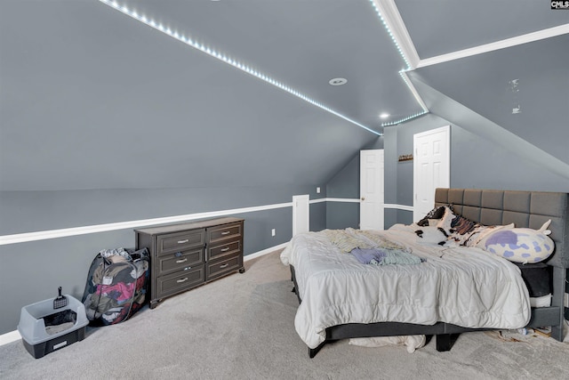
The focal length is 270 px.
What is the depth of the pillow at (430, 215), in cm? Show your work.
Endpoints: (418, 226), (444, 206)
Real size: about 43.6 cm
Apparent size = sqrt((444 - 418)^2 + (226 - 206)^2) = 33 px
Distance = focal length * real size / apparent size = 270 * 43.6 / 33 = 356.7 cm
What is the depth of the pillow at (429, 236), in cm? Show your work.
Endpoints: (414, 232), (448, 237)
Real size: about 38.5 cm
Apparent size = sqrt((448 - 414)^2 + (237 - 232)^2) = 34 px
Distance = focal length * real size / apparent size = 270 * 38.5 / 34 = 305.7 cm
